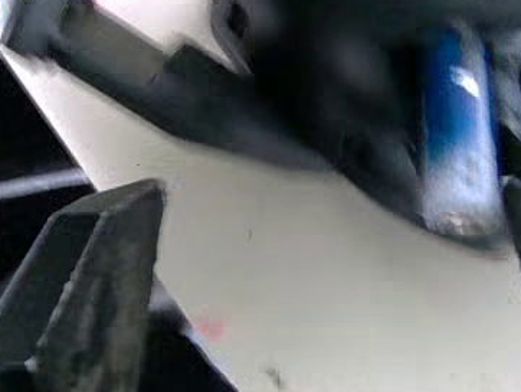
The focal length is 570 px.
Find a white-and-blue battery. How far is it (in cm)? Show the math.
Position in the image: (461, 188)
Edges: (420, 137), (494, 130)
Apparent size = √((494 - 420)² + (137 - 130)²) = 74 px
Real size ≈ 1.2 cm
Depth = focal length × real size / apparent size = 570 × 1.2 / 74 = 9.2 cm
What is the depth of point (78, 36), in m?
0.11
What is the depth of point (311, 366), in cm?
15.6
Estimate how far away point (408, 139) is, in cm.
11.0
